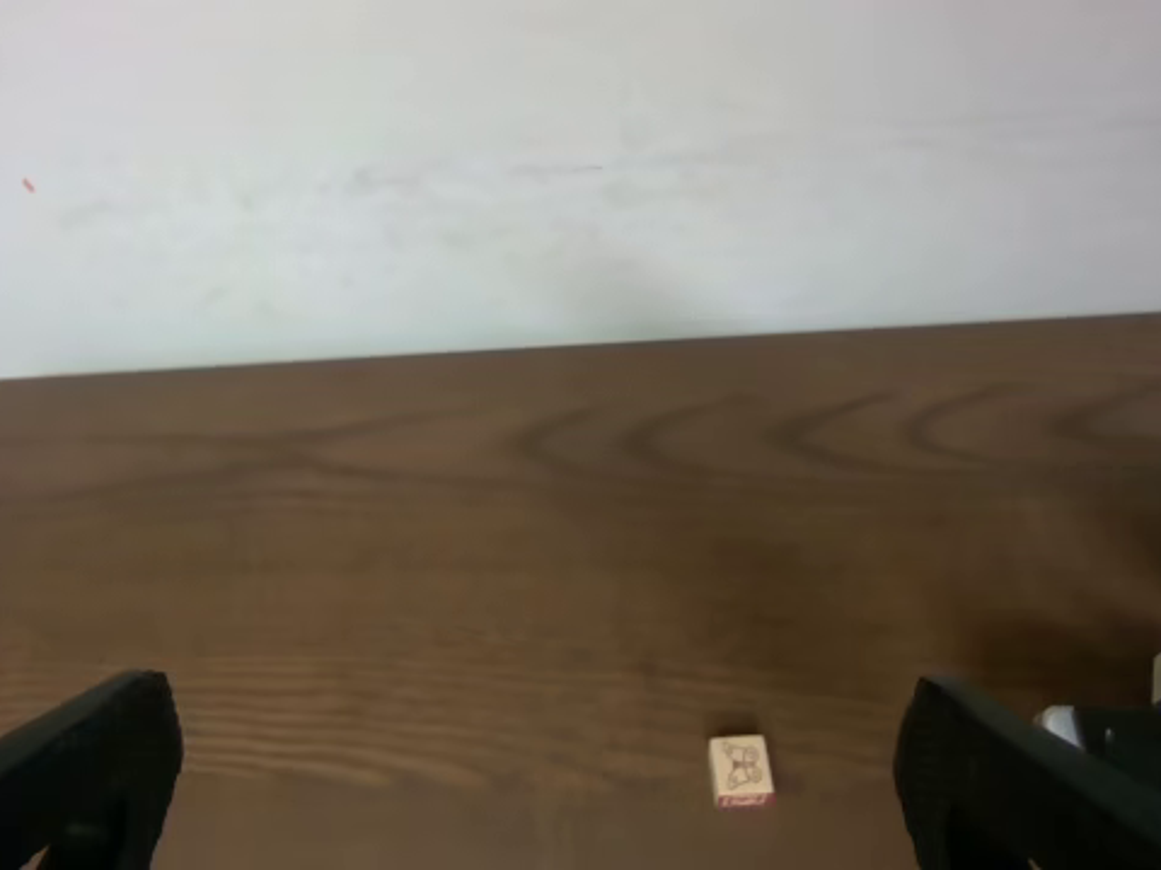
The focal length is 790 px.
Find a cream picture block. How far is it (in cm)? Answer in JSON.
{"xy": [741, 772], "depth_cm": 42.8}
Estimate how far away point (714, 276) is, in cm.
64.5
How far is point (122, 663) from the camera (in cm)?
55.1
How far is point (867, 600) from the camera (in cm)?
50.5
